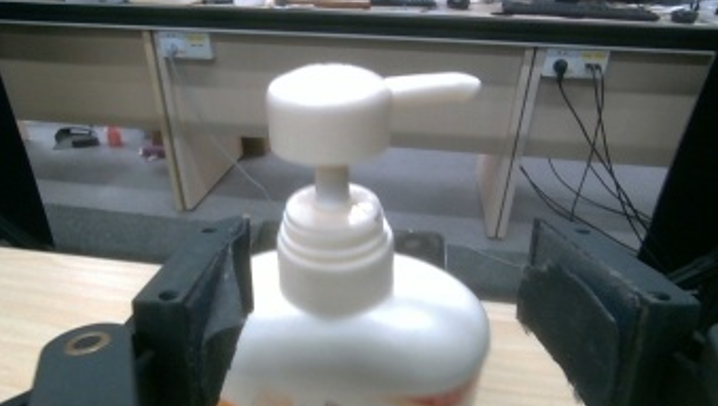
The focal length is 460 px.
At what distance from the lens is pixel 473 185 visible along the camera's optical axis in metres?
2.06

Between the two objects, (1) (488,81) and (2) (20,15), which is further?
(1) (488,81)

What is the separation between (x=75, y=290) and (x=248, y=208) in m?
1.41

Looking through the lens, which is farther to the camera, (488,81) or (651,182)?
(651,182)

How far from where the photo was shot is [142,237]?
1.62 m

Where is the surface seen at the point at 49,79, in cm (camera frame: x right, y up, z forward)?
(-110.1, 44.1, 160.8)

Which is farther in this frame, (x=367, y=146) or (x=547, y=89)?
(x=547, y=89)

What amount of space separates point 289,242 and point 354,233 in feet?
0.06

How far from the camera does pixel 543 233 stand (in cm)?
9.5

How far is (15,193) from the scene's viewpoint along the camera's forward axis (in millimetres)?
1257

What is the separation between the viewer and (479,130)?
154.4 cm

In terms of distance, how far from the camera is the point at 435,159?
2266 mm

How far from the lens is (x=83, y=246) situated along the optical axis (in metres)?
1.56

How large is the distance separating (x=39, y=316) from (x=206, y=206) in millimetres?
1467

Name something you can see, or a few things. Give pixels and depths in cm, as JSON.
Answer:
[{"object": "white pump bottle", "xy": [350, 343], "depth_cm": 13.1}]

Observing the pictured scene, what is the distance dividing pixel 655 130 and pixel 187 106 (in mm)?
1542

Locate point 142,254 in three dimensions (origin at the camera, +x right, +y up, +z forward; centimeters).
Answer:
(-73.2, -17.6, 153.1)

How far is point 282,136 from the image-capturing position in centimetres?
11.2
